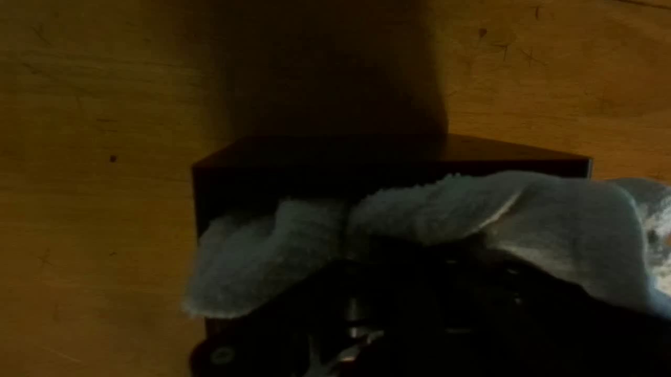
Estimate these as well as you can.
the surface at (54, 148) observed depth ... 24.1 centimetres
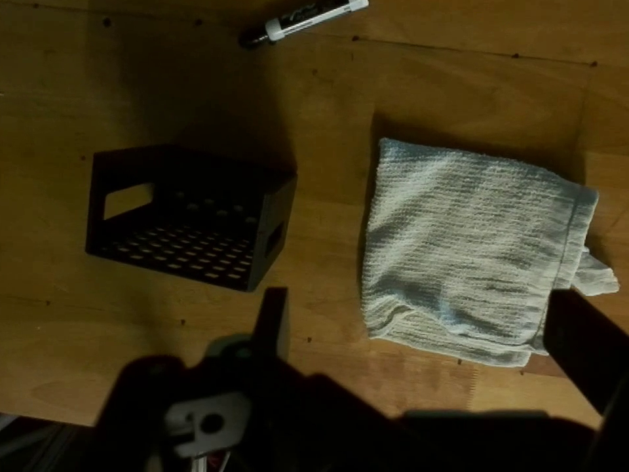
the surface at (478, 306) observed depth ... 47.6 centimetres
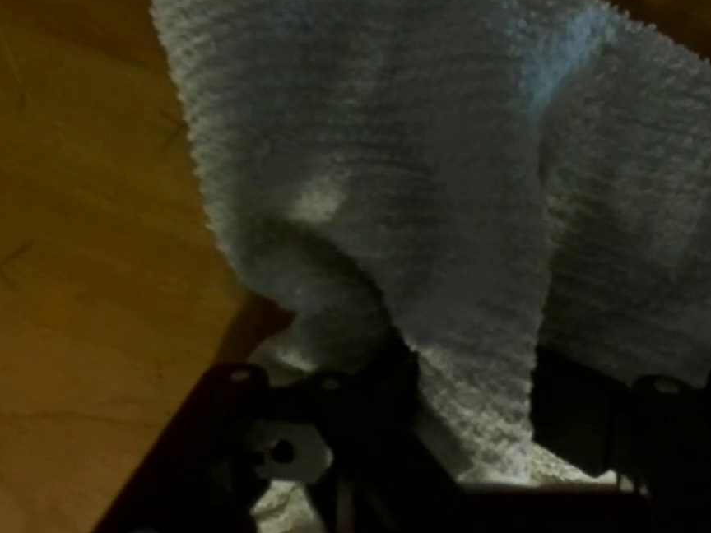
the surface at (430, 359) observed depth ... 12.8 centimetres
